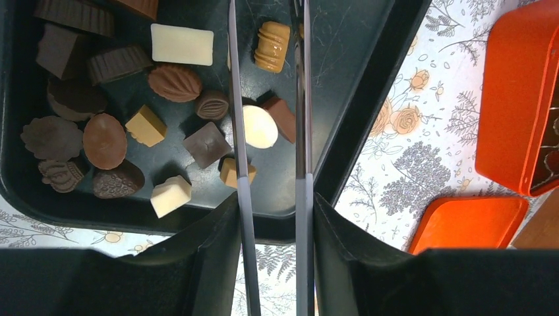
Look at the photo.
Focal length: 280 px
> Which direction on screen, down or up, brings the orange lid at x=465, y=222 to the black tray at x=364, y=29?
up
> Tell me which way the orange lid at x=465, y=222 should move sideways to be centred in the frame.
left
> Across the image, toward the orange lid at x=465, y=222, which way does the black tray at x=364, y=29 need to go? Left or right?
right
